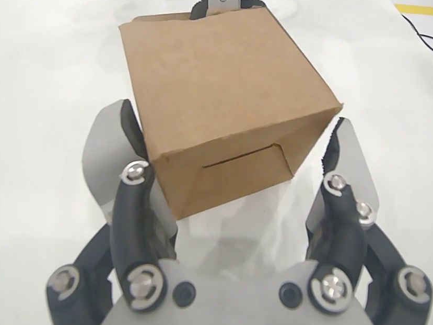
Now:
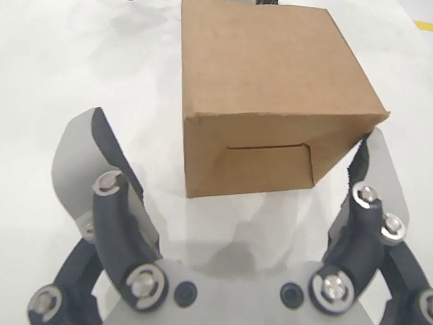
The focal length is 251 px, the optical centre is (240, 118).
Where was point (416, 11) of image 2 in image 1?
out of view
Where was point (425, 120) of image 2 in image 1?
[419, 120]
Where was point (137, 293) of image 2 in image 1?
on the gripper
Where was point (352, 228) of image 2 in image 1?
on the gripper
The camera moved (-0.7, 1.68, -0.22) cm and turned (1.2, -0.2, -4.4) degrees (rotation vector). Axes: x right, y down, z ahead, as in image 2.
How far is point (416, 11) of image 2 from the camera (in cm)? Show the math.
Match in image 1: out of view, so can't triangulate
Estimated depth ≈ 165.9 cm
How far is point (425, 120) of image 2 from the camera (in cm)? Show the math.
Match in image 1: (419, 120)
Lens distortion: too large to triangulate
Estimated depth ≈ 22.0 cm
